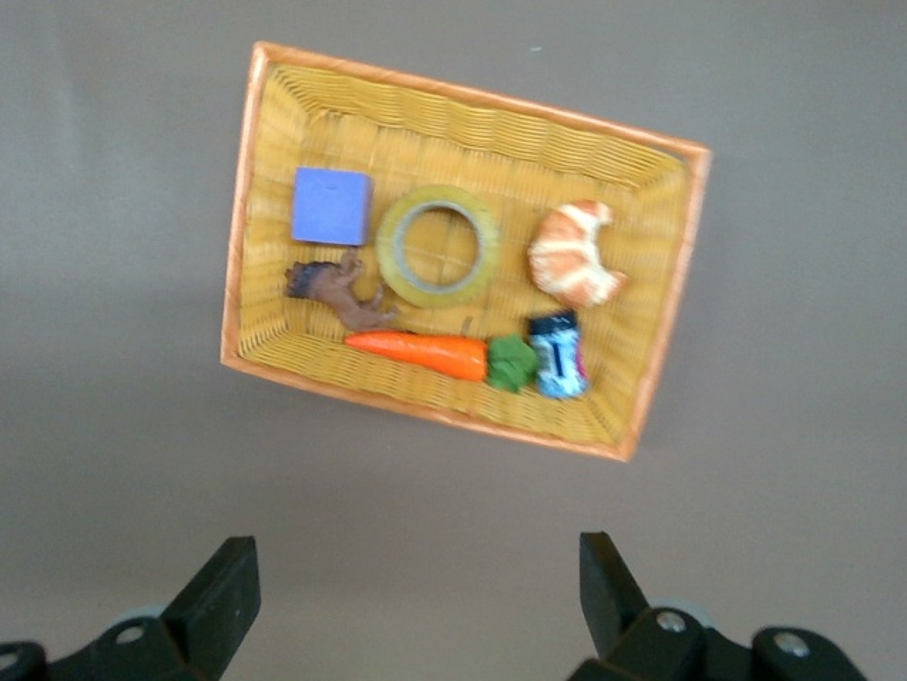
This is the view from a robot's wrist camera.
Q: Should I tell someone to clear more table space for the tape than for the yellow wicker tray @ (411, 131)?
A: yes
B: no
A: B
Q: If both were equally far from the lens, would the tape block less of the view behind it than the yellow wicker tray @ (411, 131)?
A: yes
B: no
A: A
